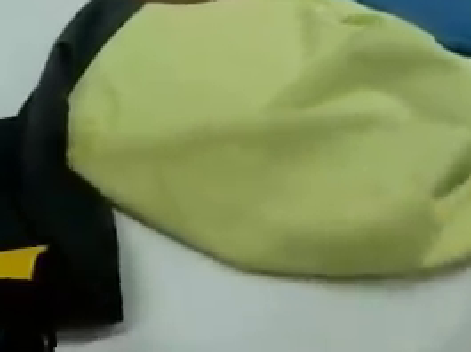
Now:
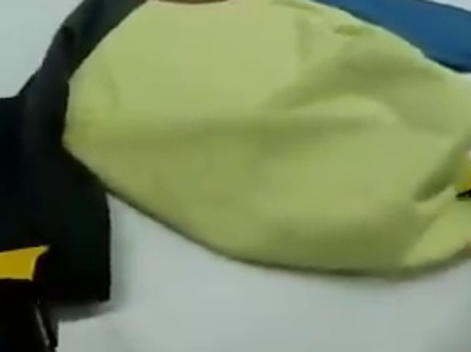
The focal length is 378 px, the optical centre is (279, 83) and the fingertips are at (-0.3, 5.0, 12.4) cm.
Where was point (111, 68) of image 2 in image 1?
[110, 77]
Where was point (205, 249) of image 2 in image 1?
[214, 262]
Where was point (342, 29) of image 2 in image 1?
[349, 19]
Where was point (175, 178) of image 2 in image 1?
[181, 189]
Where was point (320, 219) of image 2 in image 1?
[331, 224]
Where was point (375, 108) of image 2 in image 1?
[388, 102]
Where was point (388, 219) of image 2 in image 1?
[403, 219]
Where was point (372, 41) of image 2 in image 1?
[381, 30]
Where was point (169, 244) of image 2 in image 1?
[178, 258]
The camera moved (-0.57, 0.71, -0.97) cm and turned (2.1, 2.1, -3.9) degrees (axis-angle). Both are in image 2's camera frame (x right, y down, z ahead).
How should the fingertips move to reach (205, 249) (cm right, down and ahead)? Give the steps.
In image 1: (214, 262)
Lens distortion: noticeable, but triangulation still works here
With the camera's turn undone = (214, 262) rotated by (-2.1, -2.1, 3.9) degrees = (185, 275)
Shift in y = 275 - 249 = 26 px
Pixels from centre = 275 - 83 = 192 px
Depth = (focal length × move down - pixels from centre × move ahead) / shift = (378 × 0.71 - 192 × (-0.97)) / 26 = (268.38 - (-186.24)) / 26 = 454.62 / 26 = 17.5 cm
Right of the camera ≈ -3.7 cm
Down from the camera ≈ 8.4 cm
Offset = (right, down, depth) - fingertips = (-3.7, 8.4, 17.5) - (-0.3, 5.0, 12.4) = (-3.4, 3.4, 5.1) cm
Between the fingers? no
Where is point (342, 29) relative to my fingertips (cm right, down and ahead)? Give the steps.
In image 1: (349, 19)
Lens distortion: small
With the camera's turn undone = (349, 19) rotated by (-2.1, -2.1, 3.9) degrees = (338, 38)
Shift in y = 38 - 29 = 9 px, too small to triangulate
Depth ≈ 33.3 cm
Right of the camera = (x - centre x) × depth / focal length = (342 - 279) × 33.3 / 378 = 5.5 cm
Down from the camera = (y - centre y) × depth / focal length = (29 - 83) × 33.3 / 378 = -4.8 cm
Offset = (right, down, depth) - fingertips = (5.5, -4.8, 33.3) - (-0.3, 5.0, 12.4) = (5.8, -9.8, 20.9) cm
Between the fingers? no
